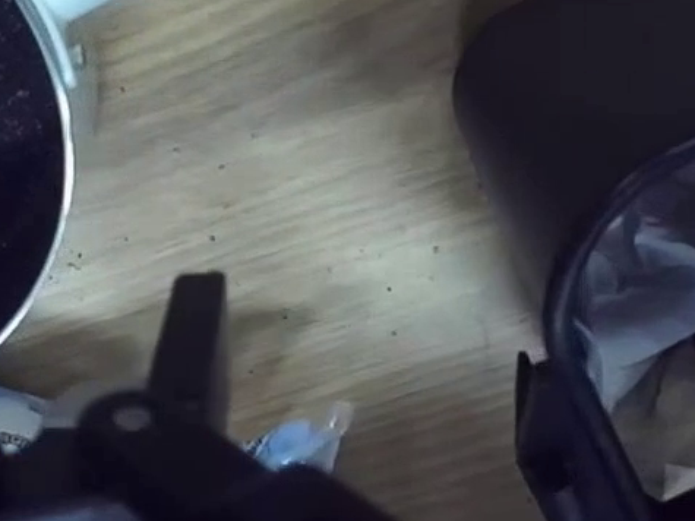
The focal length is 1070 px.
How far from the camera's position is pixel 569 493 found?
0.23 m

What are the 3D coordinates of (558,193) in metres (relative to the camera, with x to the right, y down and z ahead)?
(0.042, -0.013, 0.213)

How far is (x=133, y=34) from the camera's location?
34.0 centimetres

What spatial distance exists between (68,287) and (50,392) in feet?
0.14

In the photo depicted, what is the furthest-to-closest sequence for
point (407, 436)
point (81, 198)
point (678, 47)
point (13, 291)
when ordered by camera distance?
point (407, 436), point (81, 198), point (13, 291), point (678, 47)

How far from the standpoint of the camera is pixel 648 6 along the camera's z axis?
0.27m

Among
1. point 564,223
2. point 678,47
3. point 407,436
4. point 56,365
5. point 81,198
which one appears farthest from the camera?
point 407,436

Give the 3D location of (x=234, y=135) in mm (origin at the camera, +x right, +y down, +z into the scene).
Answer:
(-38, -42, 359)

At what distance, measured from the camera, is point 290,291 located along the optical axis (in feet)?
1.28

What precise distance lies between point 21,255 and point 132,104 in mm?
63

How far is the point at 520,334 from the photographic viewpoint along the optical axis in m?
0.41

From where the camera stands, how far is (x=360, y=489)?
1.416 ft

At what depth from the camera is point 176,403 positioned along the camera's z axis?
12.2 centimetres

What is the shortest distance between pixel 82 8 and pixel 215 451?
0.18 meters

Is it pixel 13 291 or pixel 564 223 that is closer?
pixel 564 223

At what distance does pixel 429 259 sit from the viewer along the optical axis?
39.0cm

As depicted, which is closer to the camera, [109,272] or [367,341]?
[109,272]

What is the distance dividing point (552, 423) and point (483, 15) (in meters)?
0.17

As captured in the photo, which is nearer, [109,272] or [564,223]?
[564,223]

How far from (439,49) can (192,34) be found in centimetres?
8.2

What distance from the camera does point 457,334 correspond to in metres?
0.41

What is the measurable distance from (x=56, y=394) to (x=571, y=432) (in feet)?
0.76

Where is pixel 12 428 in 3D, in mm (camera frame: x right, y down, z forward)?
(-112, 56, 363)
